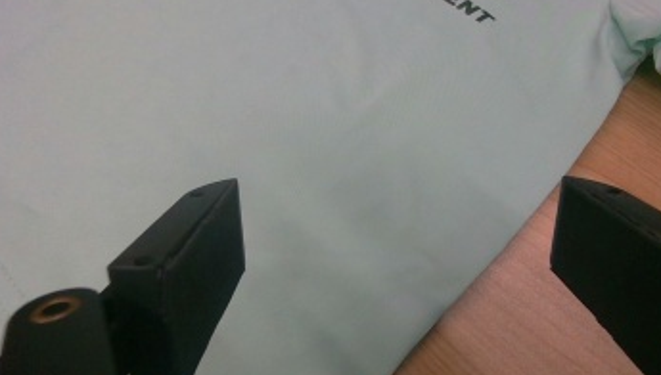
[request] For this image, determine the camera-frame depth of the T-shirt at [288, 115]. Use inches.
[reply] ~6.6 inches
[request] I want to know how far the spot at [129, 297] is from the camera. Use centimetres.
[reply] ~6.5 centimetres
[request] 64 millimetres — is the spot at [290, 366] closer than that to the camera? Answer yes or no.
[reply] no
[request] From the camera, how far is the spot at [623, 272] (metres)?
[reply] ~0.073 metres
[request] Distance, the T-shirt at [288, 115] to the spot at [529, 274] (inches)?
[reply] ~4.2 inches
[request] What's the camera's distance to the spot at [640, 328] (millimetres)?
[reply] ~69 millimetres
